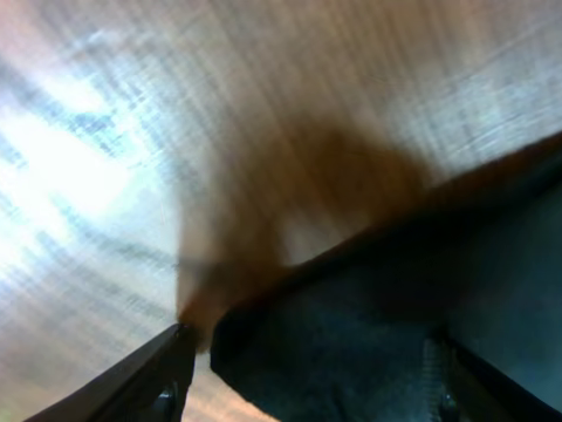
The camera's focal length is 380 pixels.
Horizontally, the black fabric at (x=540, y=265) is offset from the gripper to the right.
